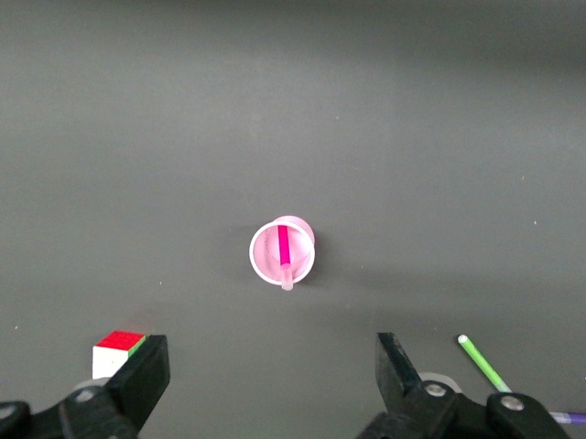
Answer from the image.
Does the direction the gripper faces take it within 2 cm of the marker at x=285, y=249?
[A] Yes [B] No
Answer:
A
Relative to my fingertips, how far to the side is the cup at x=267, y=252?
[A] 4 cm to the right [B] 4 cm to the left
Answer:
B
How far forward must the end effector still travel before its fingertips draw even with the marker at x=285, y=249?
[A] 74 cm [B] 35 cm [C] 157 cm [D] 17 cm
Answer:
B
how much further does the gripper need to advance to be level with the cup at x=267, y=252
[A] 40 cm [B] 72 cm
Answer:
A
